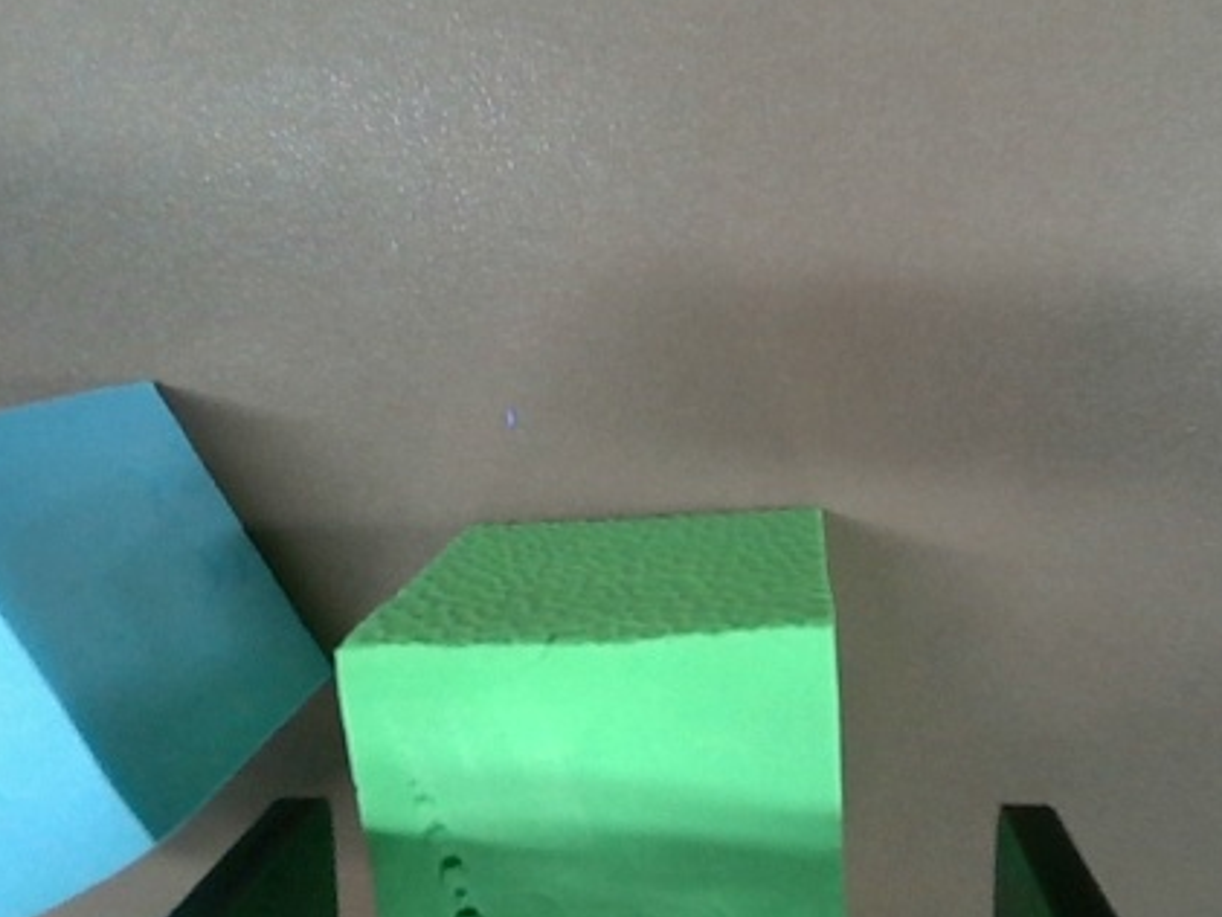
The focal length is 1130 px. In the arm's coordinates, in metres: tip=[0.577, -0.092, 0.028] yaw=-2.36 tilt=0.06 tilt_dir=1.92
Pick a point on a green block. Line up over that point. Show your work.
Green block: pixel (593, 732)
Spot straight below the gripper: (664, 867)
Error right in the picture ≈ -0.006 m
Error up in the picture ≈ 0.030 m
Picture right, in the arm's axes = (cos(yaw), sin(yaw)) = (cos(-2.36), sin(-2.36)) = (-0.710, -0.704)
Picture up, in the arm's axes = (-sin(yaw), cos(yaw)) = (0.704, -0.710)
Move = error right × picture right + error up × picture up = -0.006 × (-0.710, -0.704) + 0.030 × (0.704, -0.710) = (0.025, -0.017) m
Target = tip + move = (0.577, -0.092) + (0.025, -0.017) = (0.602, -0.109) m
Distance to move = √(0.025² + (-0.017)²) = 0.030 m
Lined up already (within 0.02 m)? 0.030 ≥ 0.02, so no
